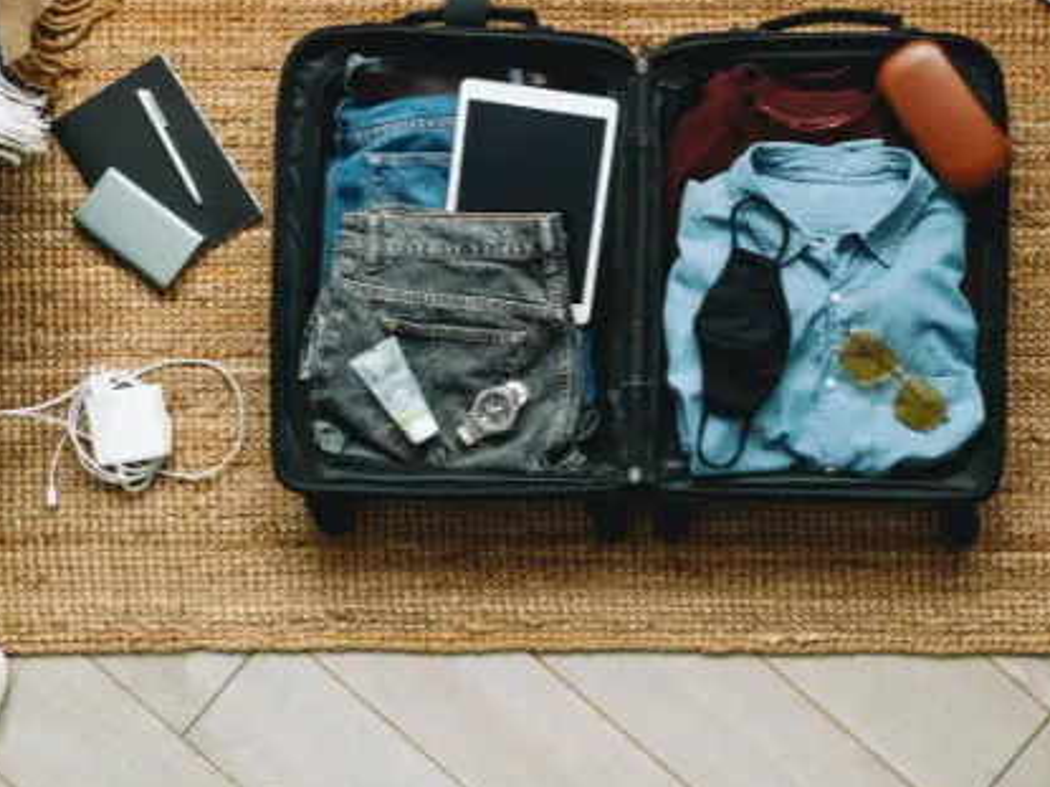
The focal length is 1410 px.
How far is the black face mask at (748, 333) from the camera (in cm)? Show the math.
Endpoints: (738, 200), (738, 461)
Actual span ≈ 22.0 cm
Span in the image = 461 - 200 = 261 px
Depth = focal length * actual span / span in the image = 1410 * 22.0 / 261 = 118.9 cm
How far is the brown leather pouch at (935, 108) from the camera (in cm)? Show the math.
Endpoints: (894, 50), (992, 184)
Actual span ≈ 14.1 cm
Span in the image = sqrt((992 - 894)^2 + (184 - 50)^2) = 166 px
Depth = focal length * actual span / span in the image = 1410 * 14.1 / 166 = 119.8 cm
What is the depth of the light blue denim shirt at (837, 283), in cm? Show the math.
Endpoints: (864, 138), (864, 477)
Actual span ≈ 29.0 cm
Span in the image = 477 - 138 = 339 px
Depth = focal length * actual span / span in the image = 1410 * 29.0 / 339 = 120.6 cm
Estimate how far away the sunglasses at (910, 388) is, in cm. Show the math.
Endpoints: (845, 340), (939, 426)
Actual span ≈ 11.0 cm
Span in the image = sqrt((939 - 845)^2 + (426 - 340)^2) = 127 px
Depth = focal length * actual span / span in the image = 1410 * 11.0 / 127 = 122.1 cm
